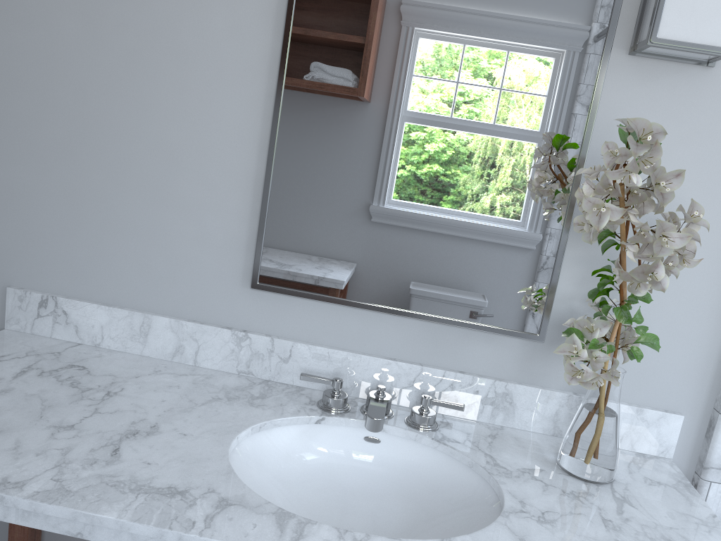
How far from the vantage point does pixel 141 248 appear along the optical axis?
1.52 meters

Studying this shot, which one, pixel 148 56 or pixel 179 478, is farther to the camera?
pixel 148 56

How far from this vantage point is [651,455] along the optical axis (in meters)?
1.46

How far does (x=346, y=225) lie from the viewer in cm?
143

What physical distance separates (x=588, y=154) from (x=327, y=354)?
75 centimetres

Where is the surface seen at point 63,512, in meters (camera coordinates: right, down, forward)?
(-0.44, 0.36, 0.93)

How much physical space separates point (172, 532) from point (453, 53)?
1.06 m

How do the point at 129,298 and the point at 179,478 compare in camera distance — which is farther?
the point at 129,298

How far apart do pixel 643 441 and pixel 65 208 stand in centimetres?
148

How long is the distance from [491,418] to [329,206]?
2.06 feet

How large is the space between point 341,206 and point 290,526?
0.71 meters

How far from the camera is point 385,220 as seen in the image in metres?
1.42

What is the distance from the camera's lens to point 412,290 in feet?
4.72

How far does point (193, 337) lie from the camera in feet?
5.01

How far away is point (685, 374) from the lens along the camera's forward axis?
143cm

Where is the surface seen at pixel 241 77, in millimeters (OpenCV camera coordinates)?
(-270, -439, 1419)

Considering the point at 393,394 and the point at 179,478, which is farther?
the point at 393,394

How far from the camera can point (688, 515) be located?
121 cm

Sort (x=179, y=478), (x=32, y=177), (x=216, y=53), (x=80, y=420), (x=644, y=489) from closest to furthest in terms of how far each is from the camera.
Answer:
(x=179, y=478)
(x=80, y=420)
(x=644, y=489)
(x=216, y=53)
(x=32, y=177)

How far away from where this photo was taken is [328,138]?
4.58 ft

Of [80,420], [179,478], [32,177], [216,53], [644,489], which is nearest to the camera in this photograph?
[179,478]

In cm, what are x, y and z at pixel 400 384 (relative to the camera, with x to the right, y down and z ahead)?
(10, 27, 149)

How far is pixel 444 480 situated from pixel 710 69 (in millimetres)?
1032
